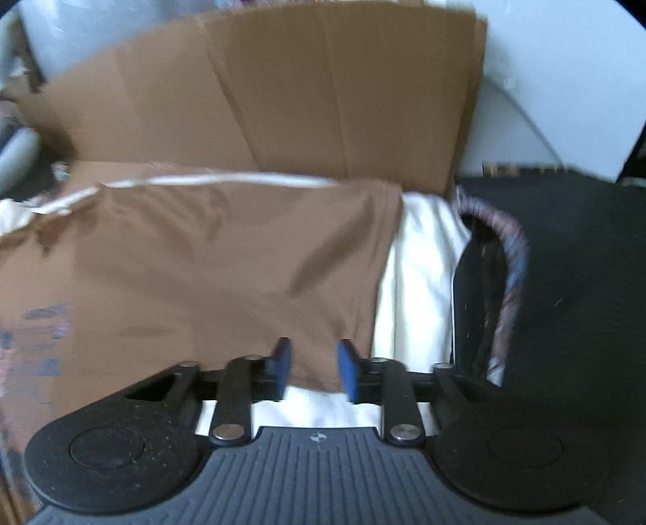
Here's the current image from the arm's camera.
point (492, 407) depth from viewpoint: 6.0 cm
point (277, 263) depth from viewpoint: 25.6 cm
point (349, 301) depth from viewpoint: 23.4 cm
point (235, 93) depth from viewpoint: 25.7 cm
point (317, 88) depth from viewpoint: 22.8 cm
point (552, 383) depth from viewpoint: 9.6 cm
